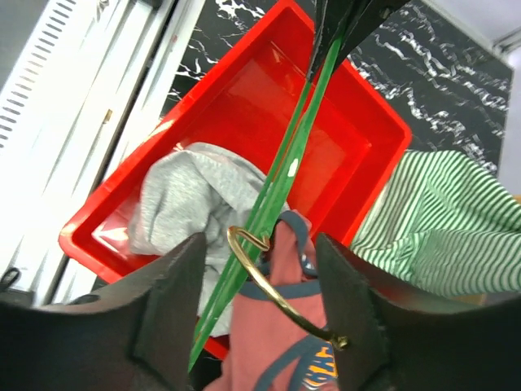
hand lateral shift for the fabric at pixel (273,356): 1.3 centimetres to the right
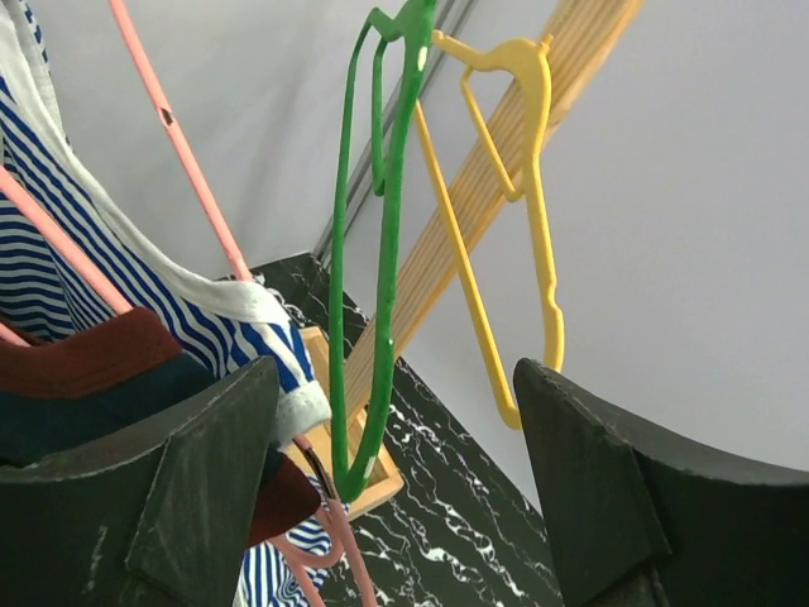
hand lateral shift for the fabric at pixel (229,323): 5.4 centimetres to the left
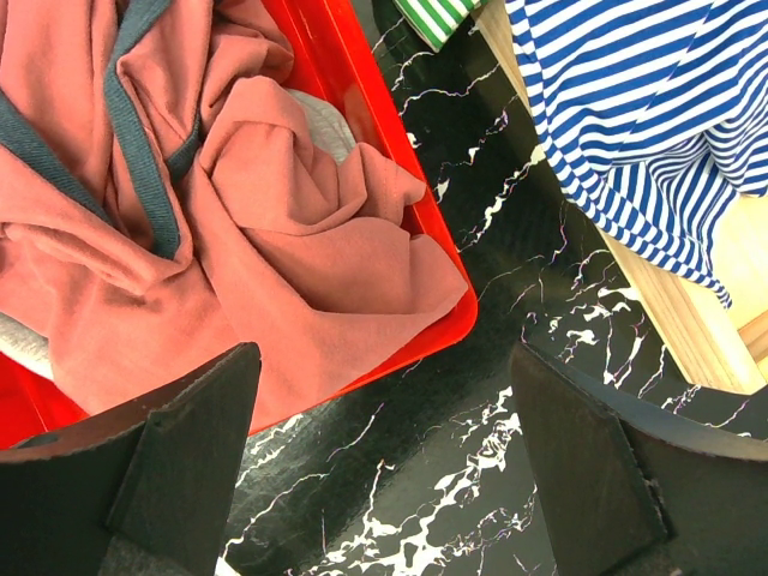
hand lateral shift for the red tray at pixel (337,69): 2.8 centimetres to the left
